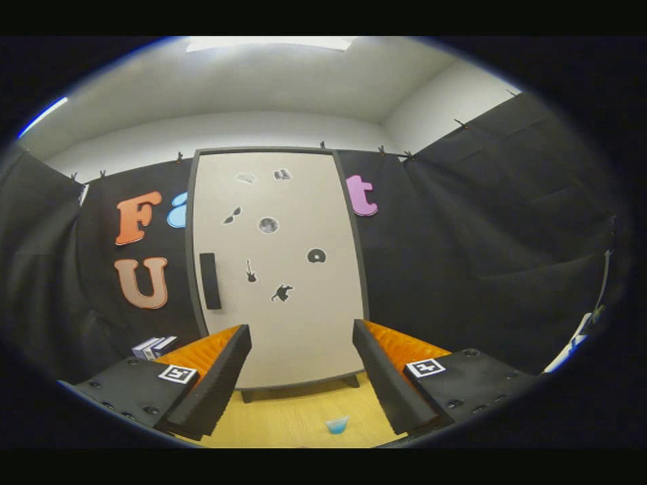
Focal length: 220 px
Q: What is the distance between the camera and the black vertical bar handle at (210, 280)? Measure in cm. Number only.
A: 40.9
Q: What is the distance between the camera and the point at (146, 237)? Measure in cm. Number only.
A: 86.2
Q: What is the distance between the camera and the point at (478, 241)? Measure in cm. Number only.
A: 97.1
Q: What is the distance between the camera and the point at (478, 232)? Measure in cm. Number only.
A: 97.1
